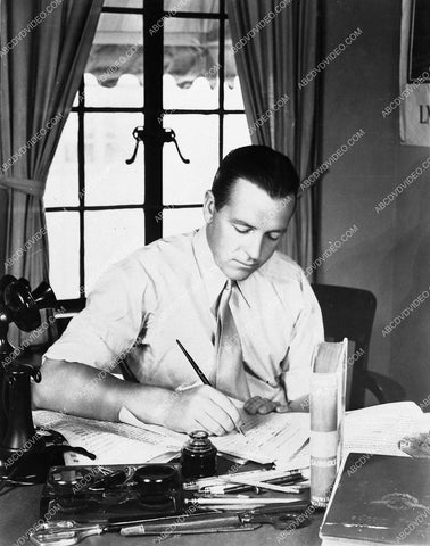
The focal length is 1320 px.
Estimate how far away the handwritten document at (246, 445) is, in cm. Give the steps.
Opposite edges: (120, 420), (309, 426)
True size ≈ 29.3 cm
Size in the image = √((309 − 120)² + (426 − 420)²) = 189 px
Distance from the camera = focal length × true size ÷ size in the image = 1320 × 29.3 ÷ 189 = 204.6 cm
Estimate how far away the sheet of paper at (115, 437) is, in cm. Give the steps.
Opposite edges: (33, 422), (179, 448)
True size ≈ 22.7 cm
Size in the image = √((179 − 33)² + (448 − 422)²) = 148 px
Distance from the camera = focal length × true size ÷ size in the image = 1320 × 22.7 ÷ 148 = 202.5 cm
